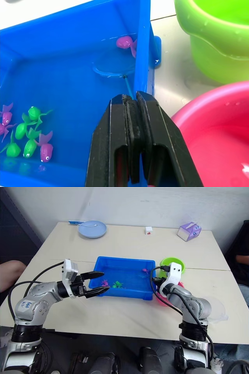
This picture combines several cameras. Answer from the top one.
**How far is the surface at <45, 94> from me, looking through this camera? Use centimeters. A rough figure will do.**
Roughly 23 centimeters.

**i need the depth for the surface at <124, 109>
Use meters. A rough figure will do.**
Roughly 0.07 meters.

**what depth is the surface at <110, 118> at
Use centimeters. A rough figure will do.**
Roughly 7 centimeters.

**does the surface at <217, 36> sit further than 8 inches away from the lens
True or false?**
False.

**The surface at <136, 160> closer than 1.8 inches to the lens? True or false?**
False.

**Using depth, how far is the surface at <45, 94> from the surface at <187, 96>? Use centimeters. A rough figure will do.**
Roughly 20 centimeters.

